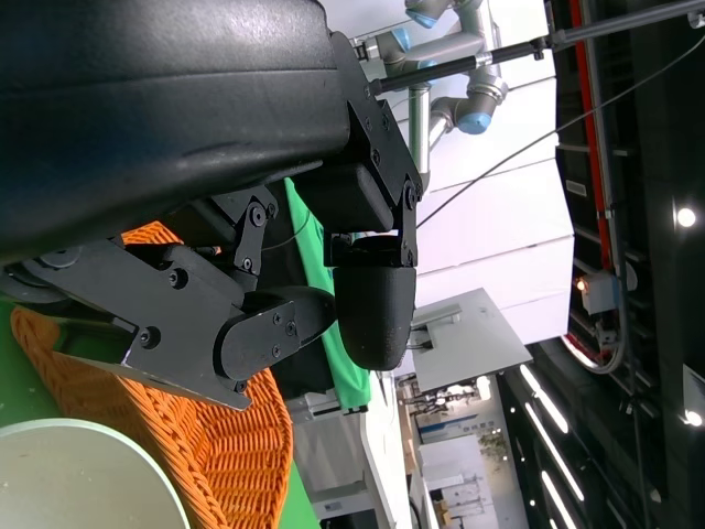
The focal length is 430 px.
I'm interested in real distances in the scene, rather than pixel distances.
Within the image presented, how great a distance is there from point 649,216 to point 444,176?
211.4 centimetres

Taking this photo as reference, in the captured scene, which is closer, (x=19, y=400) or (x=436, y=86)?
(x=19, y=400)

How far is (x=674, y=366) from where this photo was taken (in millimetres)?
3289

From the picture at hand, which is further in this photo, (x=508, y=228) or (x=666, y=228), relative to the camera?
(x=666, y=228)

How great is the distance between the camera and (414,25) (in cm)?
152.7

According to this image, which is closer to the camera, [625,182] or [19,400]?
[19,400]

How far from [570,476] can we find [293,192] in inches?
203.71

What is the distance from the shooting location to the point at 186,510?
25.7cm

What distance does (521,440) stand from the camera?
462.3cm

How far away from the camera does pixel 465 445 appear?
4.382 metres

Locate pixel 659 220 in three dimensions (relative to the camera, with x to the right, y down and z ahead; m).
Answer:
(2.138, -0.318, 3.045)

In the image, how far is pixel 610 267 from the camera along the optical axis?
3.980 metres

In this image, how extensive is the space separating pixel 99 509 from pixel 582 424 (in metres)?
5.408

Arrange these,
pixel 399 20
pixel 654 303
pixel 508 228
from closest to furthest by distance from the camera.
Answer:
pixel 399 20 < pixel 508 228 < pixel 654 303

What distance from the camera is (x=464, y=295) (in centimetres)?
168.6

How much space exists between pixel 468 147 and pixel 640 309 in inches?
115.42

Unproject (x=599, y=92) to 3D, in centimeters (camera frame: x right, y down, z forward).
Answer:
(188.0, -135.8, 334.2)

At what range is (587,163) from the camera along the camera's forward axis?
3997 mm

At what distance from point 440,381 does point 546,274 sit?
1.179 meters

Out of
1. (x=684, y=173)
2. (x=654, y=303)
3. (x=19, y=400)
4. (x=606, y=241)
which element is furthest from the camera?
(x=606, y=241)

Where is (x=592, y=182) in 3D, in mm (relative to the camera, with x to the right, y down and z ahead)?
(2144, -767, 3953)

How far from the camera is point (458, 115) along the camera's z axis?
1.595 m

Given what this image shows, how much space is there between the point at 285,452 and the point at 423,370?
38.64 inches
